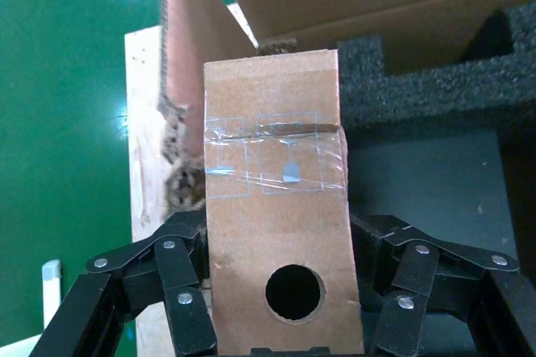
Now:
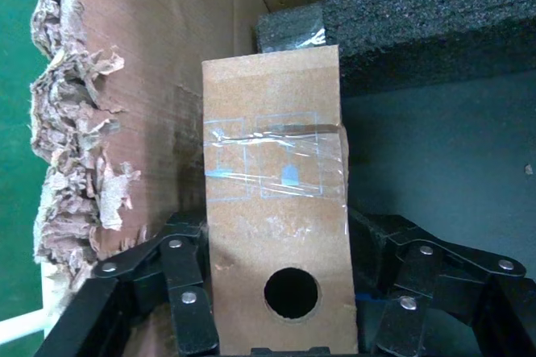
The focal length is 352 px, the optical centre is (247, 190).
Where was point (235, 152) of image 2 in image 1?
moved
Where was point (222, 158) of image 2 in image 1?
moved
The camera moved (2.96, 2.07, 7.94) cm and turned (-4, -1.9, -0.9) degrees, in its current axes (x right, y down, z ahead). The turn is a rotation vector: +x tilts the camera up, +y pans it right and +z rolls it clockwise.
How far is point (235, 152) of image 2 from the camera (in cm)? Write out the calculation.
Same point in image 1: it moved, so can't triangulate
Estimated depth ≈ 13.8 cm
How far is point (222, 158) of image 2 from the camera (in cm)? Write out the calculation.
Same point in image 1: it moved, so can't triangulate
Estimated depth ≈ 13.9 cm
